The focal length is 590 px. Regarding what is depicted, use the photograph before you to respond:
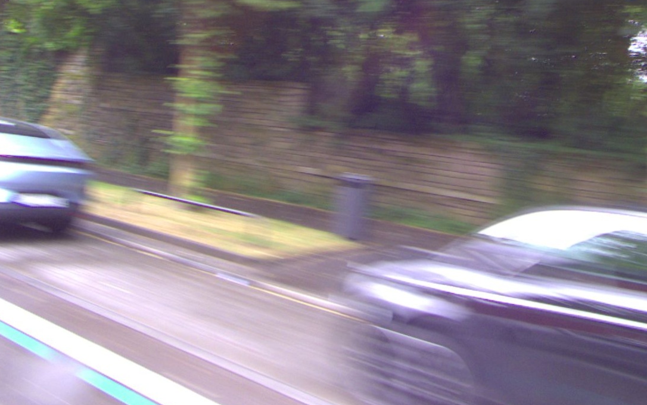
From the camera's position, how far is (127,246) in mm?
8755

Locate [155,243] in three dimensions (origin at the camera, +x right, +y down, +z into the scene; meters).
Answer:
(-2.36, 0.54, 8.86)

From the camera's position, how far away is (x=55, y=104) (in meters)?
24.2

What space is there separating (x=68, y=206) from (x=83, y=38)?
1623 centimetres

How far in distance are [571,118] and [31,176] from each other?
1005cm

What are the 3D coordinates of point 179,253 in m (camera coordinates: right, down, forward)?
(-1.91, 0.65, 8.32)

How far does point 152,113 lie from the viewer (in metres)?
20.3

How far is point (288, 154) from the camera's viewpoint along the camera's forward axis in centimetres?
1623

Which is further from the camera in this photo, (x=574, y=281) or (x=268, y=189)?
(x=268, y=189)

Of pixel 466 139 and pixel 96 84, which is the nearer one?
pixel 466 139

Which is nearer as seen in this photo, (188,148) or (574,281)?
(574,281)

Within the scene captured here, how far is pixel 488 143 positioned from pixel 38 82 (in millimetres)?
19711

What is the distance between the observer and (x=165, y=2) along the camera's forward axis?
1849cm

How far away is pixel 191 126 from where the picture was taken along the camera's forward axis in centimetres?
1053

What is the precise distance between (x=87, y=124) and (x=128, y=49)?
301 centimetres

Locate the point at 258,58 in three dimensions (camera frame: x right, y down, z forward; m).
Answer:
(-2.25, -4.86, 20.93)

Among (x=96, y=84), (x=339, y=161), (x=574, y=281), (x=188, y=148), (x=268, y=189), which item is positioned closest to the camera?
(x=574, y=281)

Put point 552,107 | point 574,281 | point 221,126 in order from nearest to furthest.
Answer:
point 574,281 → point 552,107 → point 221,126

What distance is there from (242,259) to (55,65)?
20085 millimetres

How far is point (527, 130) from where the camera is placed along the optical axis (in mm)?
12655

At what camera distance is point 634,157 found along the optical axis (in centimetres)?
1056

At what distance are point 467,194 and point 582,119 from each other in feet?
10.0

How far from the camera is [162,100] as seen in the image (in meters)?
20.0
